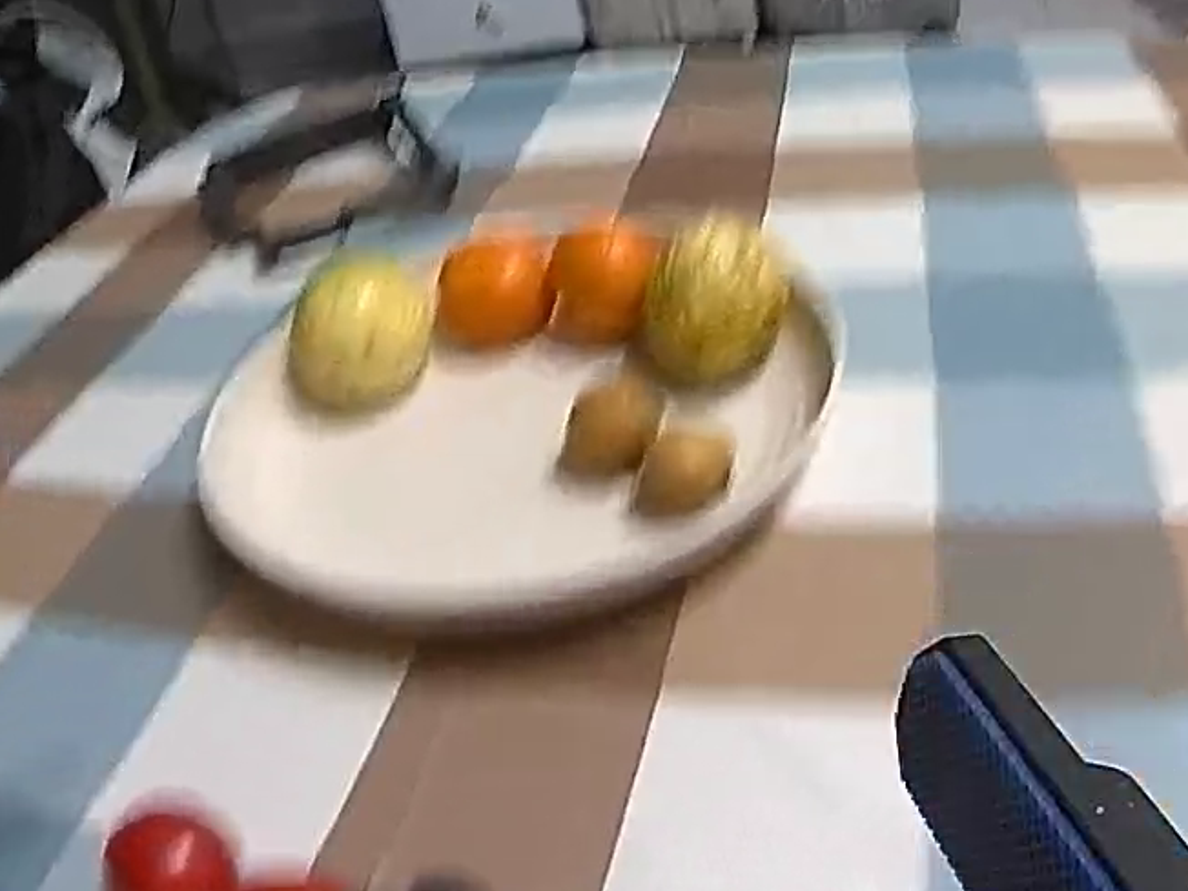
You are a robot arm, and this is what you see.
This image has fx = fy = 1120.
- Looking at the picture, what's the actual width of the lumpy yellow fruit @ [361, 334]? (Unit: mm) Leave out the unit.
= 46
- Tell me the distance from the viewpoint to the oval tomato @ [168, 860]. (Unit: mm) Leave out the unit.
= 209
- Camera distance of the lumpy yellow fruit @ [361, 334]? (Unit: mm) Leave out the unit.
= 359
- Please give distance of the shallow cream plate @ [421, 514] from the lumpy yellow fruit @ [361, 334]. (Unit: mm) Leave out the unit.
= 66
